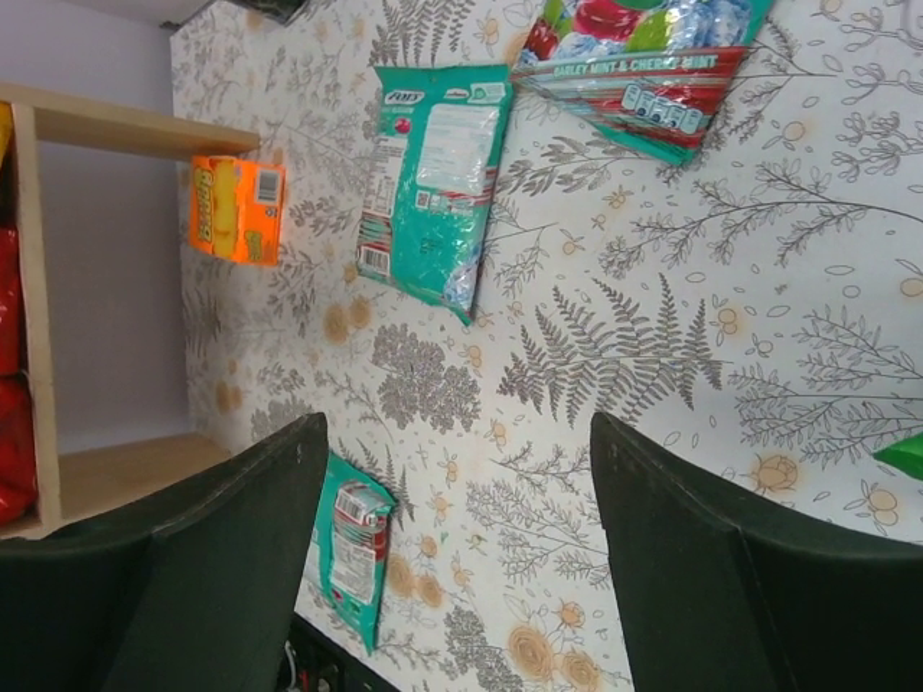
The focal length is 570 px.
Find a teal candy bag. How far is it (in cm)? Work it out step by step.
Position in the image: (443, 116)
Edges: (422, 298), (445, 68)
Span in the image = sqrt((445 - 422)**2 + (298 - 68)**2) = 231 px
Physical span ~ 16.5 cm
Distance = focal length * physical span / span in the image = 570 * 16.5 / 231 = 40.7 cm
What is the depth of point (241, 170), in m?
0.561
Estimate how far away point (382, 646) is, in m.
0.535
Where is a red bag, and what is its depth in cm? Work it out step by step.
Position in the image: (18, 443)
Edges: (18, 379), (18, 516)
Span in the image = 516 - 379 = 137 px
Physical span ~ 12.5 cm
Distance = focal length * physical span / span in the image = 570 * 12.5 / 137 = 52.0 cm
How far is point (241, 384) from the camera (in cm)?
69.2
